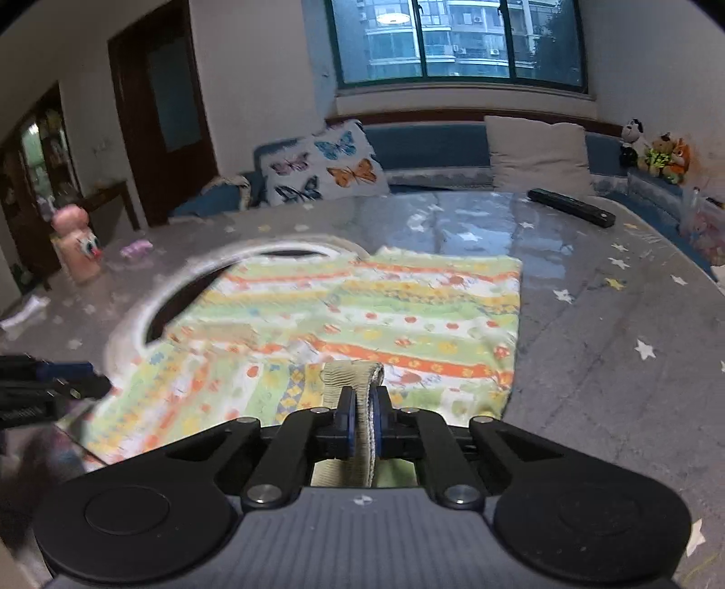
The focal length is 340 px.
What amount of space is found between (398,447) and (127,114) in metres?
3.034

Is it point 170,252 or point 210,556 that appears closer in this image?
point 210,556

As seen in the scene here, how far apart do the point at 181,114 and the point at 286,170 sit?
139.8cm

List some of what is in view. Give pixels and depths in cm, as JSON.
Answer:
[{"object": "garment", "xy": [363, 317], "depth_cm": 27.9}, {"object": "black bar", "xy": [571, 207], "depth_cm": 43.8}]

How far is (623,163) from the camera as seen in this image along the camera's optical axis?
1381mm

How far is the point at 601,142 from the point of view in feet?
4.568

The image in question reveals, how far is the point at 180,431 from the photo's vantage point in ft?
0.568

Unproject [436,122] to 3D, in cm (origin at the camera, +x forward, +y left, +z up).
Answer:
(163.6, -41.5, 107.6)

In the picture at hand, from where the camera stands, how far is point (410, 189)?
168.3 centimetres

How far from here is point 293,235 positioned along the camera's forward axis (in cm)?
47.3

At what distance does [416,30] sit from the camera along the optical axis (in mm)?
1871

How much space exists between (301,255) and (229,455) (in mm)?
361

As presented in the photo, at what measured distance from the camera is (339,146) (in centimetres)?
157.8

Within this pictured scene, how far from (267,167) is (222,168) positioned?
621mm

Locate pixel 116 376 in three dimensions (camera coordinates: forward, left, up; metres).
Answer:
(0.254, 0.235, -0.060)

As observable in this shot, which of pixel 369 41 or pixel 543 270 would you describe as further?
pixel 369 41

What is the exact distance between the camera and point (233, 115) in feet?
5.909

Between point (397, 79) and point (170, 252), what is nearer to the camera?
point (170, 252)
